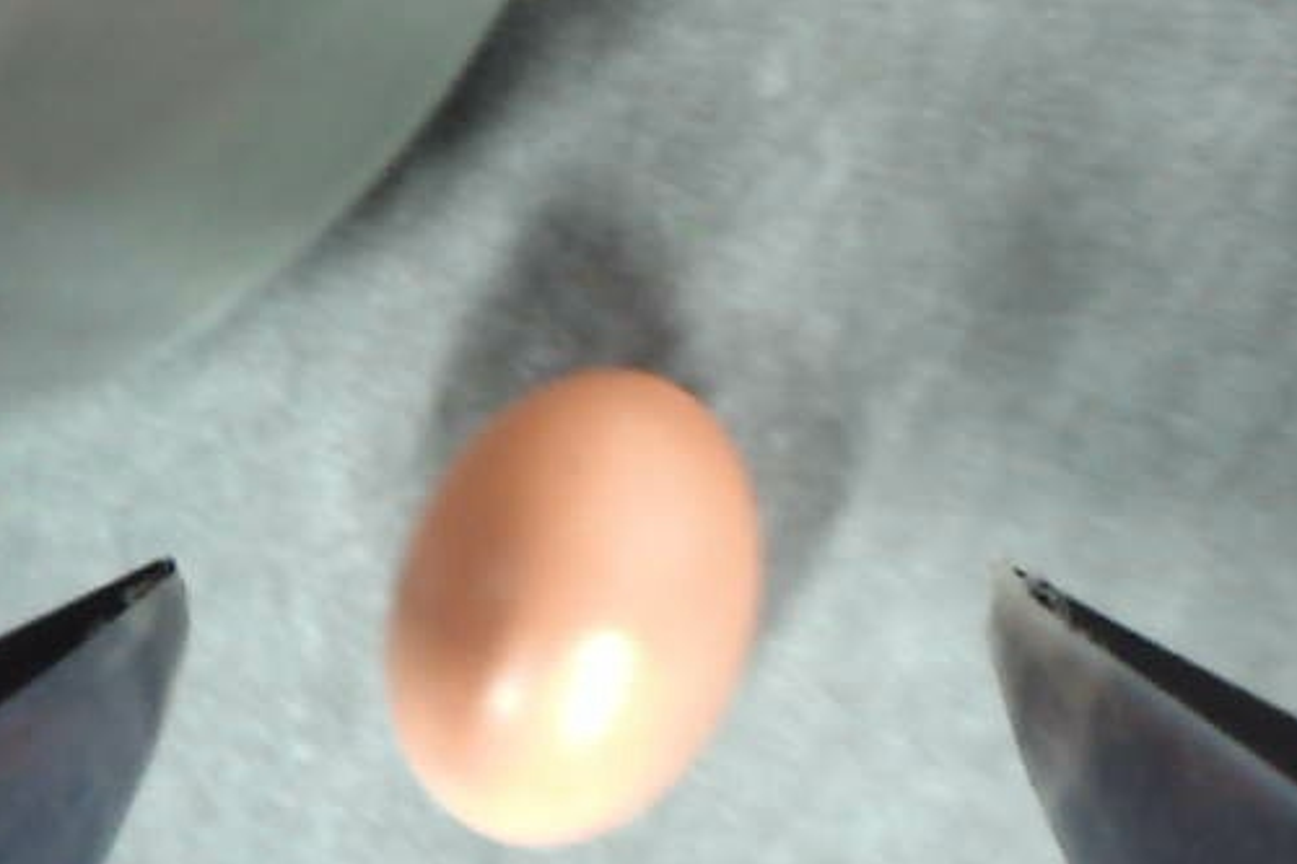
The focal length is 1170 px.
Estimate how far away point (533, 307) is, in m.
0.164
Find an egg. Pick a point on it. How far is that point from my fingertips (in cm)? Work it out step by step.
Where the fingertips would meet: pixel (611, 593), depth: about 13.4 cm
Egg: pixel (577, 592), depth: about 12.9 cm
Ahead = object depth - fingertip depth = 12.9 - 13.4 = -0.5 cm
Right of the fingertips: about -0.4 cm
Down from the fingertips: about -0.1 cm
Distance = sqrt(ahead^2 + right^2 + down^2) = sqrt((-0.5)^2 + (-0.4)^2 + (-0.1)^2) = 0.6 cm
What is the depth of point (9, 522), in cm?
18.1
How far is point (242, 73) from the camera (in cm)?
12.8
